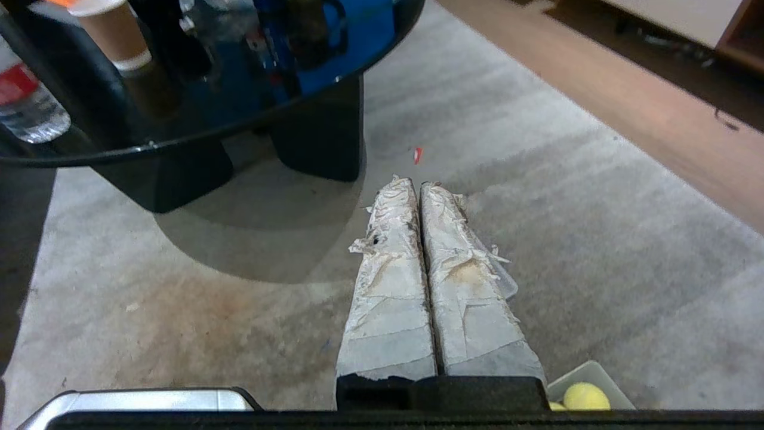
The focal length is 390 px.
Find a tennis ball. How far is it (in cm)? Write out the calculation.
Position in the image: (583, 396)
Endpoints: (564, 396), (606, 396)
Size in pixels = 606 - 564 = 42 px
Real size ≈ 6.2 cm
Depth = focal length × real size / size in pixels = 390 × 6.2 / 42 = 57.6 cm
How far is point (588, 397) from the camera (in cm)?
59.7
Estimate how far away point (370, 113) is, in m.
1.226
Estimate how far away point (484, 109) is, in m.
1.182
